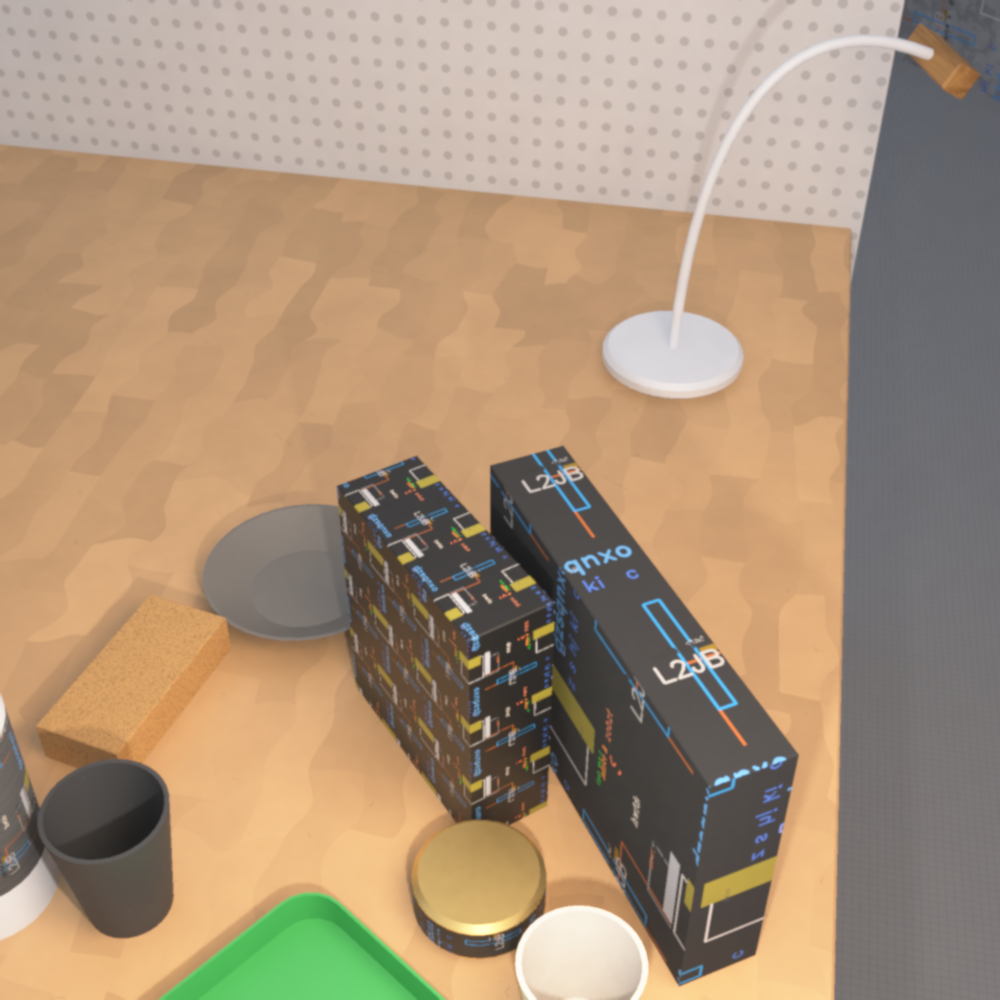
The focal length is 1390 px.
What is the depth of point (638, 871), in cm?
86.2
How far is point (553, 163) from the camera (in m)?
1.589
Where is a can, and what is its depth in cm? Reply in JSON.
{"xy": [478, 888], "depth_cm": 86.2}
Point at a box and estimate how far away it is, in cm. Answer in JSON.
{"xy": [648, 723], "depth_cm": 78.1}
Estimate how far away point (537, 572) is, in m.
0.894
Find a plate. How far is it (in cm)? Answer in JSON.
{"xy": [281, 574], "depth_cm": 112.4}
